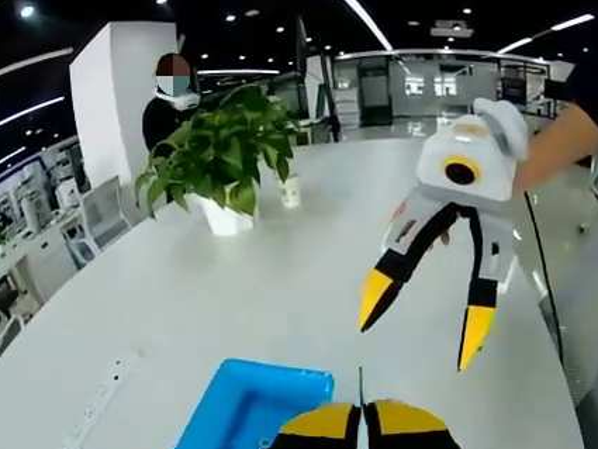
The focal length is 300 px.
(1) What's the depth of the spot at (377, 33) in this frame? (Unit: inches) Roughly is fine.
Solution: 177 inches.
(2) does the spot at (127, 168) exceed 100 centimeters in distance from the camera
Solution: Yes.
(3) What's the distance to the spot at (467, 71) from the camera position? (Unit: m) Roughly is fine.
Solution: 4.54 meters.
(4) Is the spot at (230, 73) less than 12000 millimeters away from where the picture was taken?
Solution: Yes.
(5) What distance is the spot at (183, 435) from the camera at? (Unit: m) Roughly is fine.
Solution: 0.20 meters.
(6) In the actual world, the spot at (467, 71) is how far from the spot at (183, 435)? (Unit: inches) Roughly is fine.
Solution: 248 inches.
